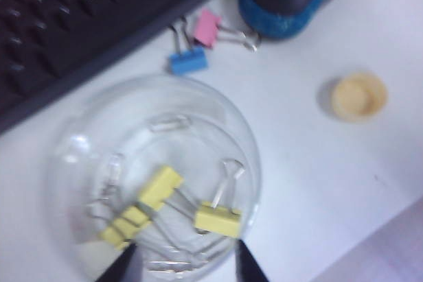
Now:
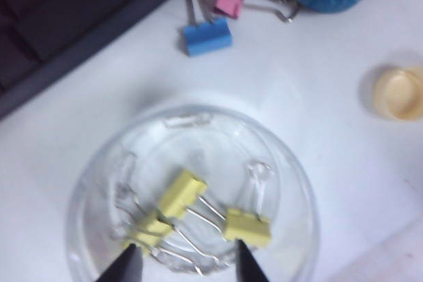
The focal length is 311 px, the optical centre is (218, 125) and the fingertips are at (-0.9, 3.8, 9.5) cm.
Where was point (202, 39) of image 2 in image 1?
[183, 60]
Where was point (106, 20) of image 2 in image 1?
[109, 48]
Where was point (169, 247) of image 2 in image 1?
[146, 241]
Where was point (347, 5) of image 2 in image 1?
[295, 30]
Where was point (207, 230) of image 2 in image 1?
[182, 224]
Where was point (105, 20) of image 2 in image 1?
[108, 48]
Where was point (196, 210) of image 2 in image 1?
[173, 204]
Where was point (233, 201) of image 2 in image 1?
[208, 195]
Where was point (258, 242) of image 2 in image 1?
[230, 232]
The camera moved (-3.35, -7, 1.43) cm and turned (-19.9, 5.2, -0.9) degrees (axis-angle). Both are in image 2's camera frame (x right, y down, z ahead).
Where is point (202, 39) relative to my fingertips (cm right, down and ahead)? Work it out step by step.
Same point in image 1: (183, 60)
Lens distortion: small
Without the rotation = (183, 60) rotated by (19.9, -5.2, 0.9) degrees = (148, -70)
Shift in y = -70 - 39 = -109 px
Pixels from centre = -70 - 125 = -195 px
Depth = (focal length * move down - pixels from centre * move ahead) / shift = (311 * (-7) - (-195) * 1.43) / (-109) = (-2177 - (-278.85)) / (-109) = -1898.15 / (-109) = 17.4 cm
Right of the camera = (x - centre x) * depth / focal length = (202 - 218) * 17.4 / 311 = -0.9 cm
Down from the camera = (y - centre y) * depth / focal length = (39 - 125) * 17.4 / 311 = -4.8 cm
From the fingertips = (right, down, depth) - fingertips = (-0.9, -4.8, 17.4) - (-0.9, 3.8, 9.5) = (0.0, -8.6, 7.9) cm
If I closed now, would that point be between the fingertips? no
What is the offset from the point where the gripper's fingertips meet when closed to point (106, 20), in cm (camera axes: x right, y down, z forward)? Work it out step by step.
Same point in image 1: (109, 48)
Lens distortion: small
Without the rotation = (109, 48) rotated by (19.9, -5.2, 0.9) degrees = (56, -92)
Shift in y = -92 - 20 = -112 px
Pixels from centre = -92 - 125 = -217 px
Depth = (focal length * move down - pixels from centre * move ahead) / shift = (311 * (-7) - (-217) * 1.43) / (-112) = (-2177 - (-310.31)) / (-112) = -1866.69 / (-112) = 16.7 cm
Right of the camera = (x - centre x) * depth / focal length = (106 - 218) * 16.7 / 311 = -6.0 cm
Down from the camera = (y - centre y) * depth / focal length = (20 - 125) * 16.7 / 311 = -5.6 cm
From the fingertips = (right, down, depth) - fingertips = (-6.0, -5.6, 16.7) - (-0.9, 3.8, 9.5) = (-5.1, -9.4, 7.2) cm
If I closed now, would that point be between the fingertips? no
